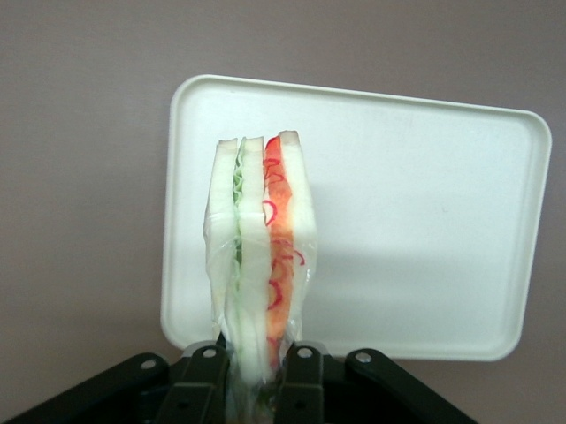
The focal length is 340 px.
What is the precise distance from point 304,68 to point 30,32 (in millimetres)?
247

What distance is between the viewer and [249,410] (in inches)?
4.98

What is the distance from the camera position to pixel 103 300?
0.336m

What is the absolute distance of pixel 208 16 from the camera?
0.316 metres

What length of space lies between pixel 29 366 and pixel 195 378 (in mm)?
341

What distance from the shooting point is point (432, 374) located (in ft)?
1.224

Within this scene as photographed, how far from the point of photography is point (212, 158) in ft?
1.074

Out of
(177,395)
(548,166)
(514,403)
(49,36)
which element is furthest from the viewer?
(514,403)

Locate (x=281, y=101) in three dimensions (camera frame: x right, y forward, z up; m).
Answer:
(-0.004, 0.327, 0.110)

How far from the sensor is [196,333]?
0.344 metres

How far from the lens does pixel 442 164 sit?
1.143 feet

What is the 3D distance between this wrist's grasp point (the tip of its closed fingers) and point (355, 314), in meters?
0.217

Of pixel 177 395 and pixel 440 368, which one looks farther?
pixel 440 368

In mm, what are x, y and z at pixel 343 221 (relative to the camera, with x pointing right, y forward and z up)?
(58, 345, -5)

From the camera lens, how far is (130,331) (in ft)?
1.120

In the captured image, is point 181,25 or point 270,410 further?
point 181,25

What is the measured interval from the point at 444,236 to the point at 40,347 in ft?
1.385

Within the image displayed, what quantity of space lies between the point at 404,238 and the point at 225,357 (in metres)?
0.274

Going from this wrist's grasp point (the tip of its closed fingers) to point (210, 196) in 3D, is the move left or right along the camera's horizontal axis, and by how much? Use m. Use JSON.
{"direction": "left", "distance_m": 0.022}

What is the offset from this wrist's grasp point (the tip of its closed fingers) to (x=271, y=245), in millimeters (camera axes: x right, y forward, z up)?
(7, -20, 40)

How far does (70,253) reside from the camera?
1.079 ft

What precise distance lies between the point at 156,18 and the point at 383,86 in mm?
222

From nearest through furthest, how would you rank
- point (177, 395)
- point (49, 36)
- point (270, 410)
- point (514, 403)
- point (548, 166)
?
point (177, 395), point (270, 410), point (49, 36), point (548, 166), point (514, 403)

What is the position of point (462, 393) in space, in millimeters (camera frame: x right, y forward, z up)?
(196, 378, -197)

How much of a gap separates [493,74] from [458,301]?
9.33 inches

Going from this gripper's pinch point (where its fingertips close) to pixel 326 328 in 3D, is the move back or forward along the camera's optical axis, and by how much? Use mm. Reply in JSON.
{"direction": "forward", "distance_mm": 192}

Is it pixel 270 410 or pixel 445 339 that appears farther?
pixel 445 339
